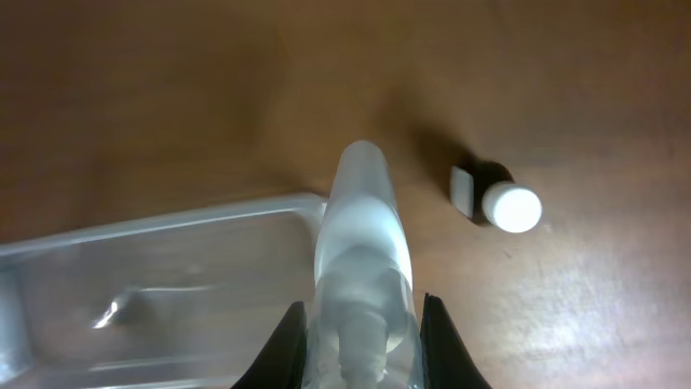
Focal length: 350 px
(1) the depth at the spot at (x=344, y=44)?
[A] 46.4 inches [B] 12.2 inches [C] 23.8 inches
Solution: [B] 12.2 inches
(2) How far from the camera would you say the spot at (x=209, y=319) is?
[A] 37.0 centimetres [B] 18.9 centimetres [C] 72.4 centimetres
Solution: [A] 37.0 centimetres
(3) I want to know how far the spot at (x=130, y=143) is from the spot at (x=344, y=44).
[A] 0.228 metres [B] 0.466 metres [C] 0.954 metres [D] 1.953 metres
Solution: [A] 0.228 metres
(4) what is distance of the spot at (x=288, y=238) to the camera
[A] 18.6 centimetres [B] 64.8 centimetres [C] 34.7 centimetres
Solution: [C] 34.7 centimetres
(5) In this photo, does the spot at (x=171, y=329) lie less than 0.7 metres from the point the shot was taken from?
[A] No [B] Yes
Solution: [B] Yes
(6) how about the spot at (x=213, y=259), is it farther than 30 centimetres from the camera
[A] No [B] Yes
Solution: [B] Yes
